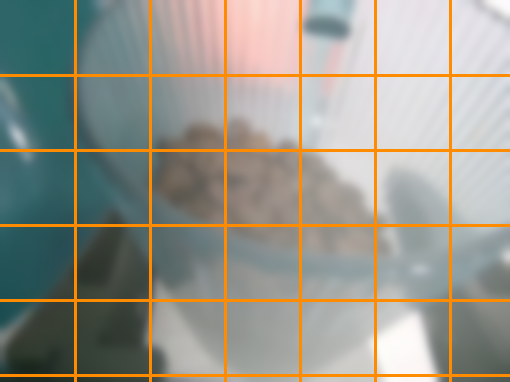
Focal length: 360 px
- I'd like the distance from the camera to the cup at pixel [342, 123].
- 14.3 cm
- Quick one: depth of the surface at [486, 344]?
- 7.3 cm
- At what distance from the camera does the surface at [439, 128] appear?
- 11.4 cm
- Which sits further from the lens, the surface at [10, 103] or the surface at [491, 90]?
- the surface at [10, 103]
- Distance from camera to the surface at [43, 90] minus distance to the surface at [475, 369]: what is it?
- 11.0 cm
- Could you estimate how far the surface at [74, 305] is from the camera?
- 7.1 cm
